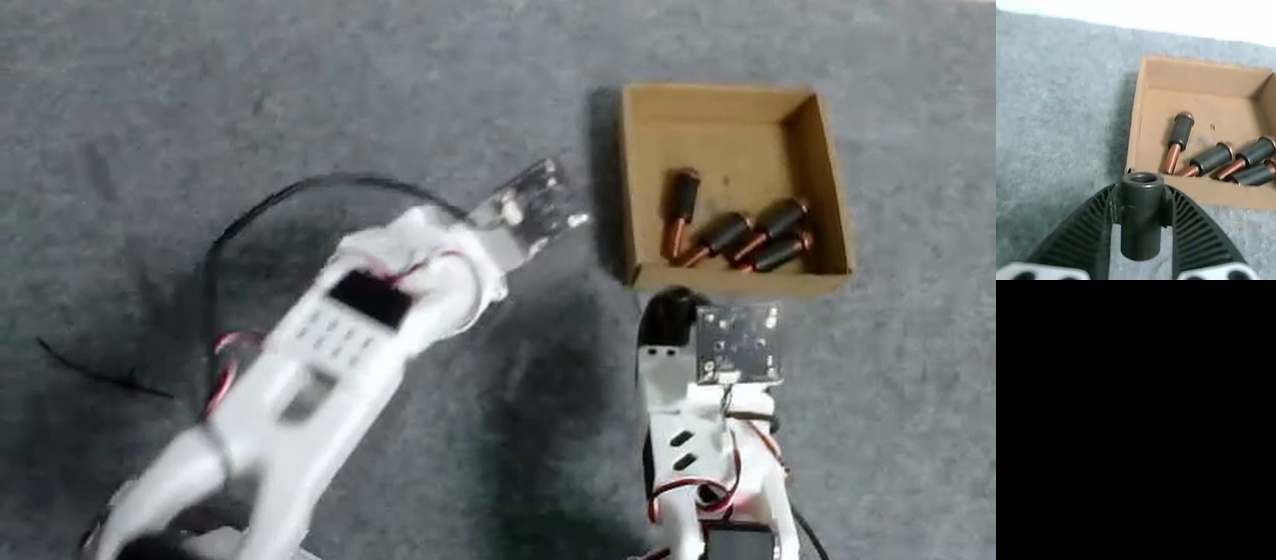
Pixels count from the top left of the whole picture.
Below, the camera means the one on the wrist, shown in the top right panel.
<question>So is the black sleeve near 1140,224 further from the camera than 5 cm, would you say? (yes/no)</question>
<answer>yes</answer>
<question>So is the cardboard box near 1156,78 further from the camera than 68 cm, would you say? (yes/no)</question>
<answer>no</answer>
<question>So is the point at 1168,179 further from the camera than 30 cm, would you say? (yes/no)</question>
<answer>no</answer>
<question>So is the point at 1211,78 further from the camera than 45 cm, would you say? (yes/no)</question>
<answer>no</answer>
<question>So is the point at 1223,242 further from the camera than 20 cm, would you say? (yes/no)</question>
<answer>no</answer>
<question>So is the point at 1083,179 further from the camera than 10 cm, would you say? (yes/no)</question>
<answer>yes</answer>
